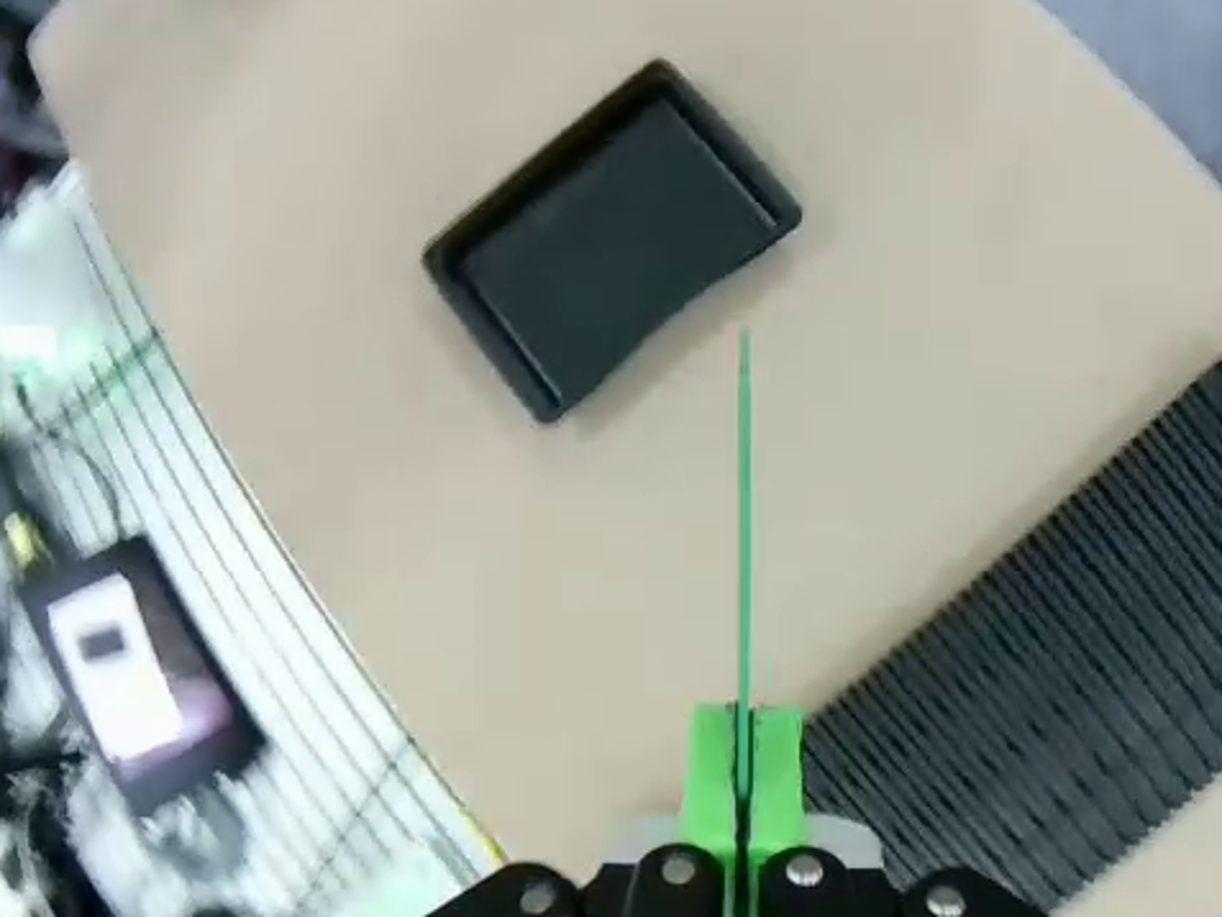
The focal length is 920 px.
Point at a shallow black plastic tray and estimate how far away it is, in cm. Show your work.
Position in the image: (649, 201)
Edge pixels: (478, 342), (734, 134)
Size in the image = √((734 - 478)² + (342 - 134)²) = 330 px
Actual size ≈ 19.1 cm
Distance from the camera = focal length × actual size / size in the image = 920 × 19.1 / 330 = 53.2 cm
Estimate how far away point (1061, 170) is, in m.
0.488
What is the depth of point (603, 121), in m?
0.512
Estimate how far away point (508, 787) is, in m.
0.539
